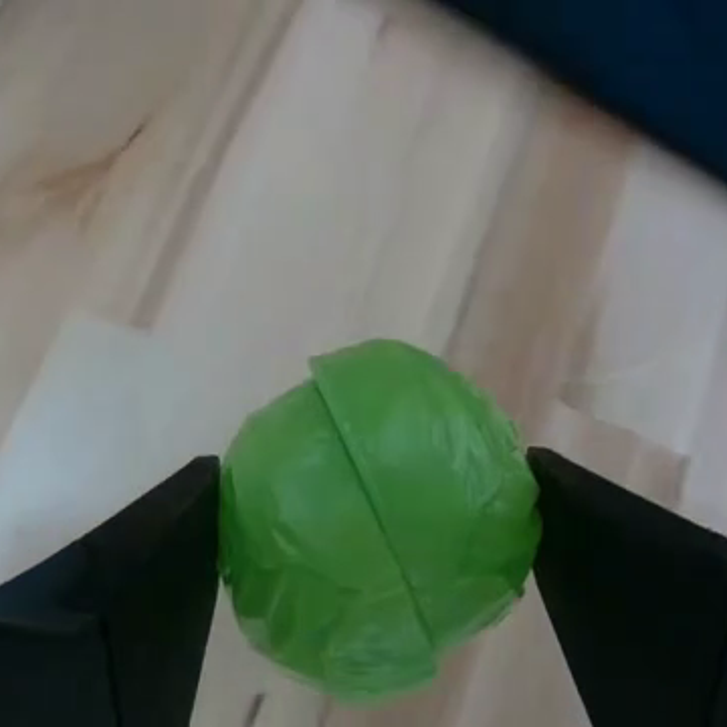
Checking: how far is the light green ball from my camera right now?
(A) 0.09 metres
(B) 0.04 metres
(A)
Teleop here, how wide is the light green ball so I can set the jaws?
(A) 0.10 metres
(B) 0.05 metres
(B)
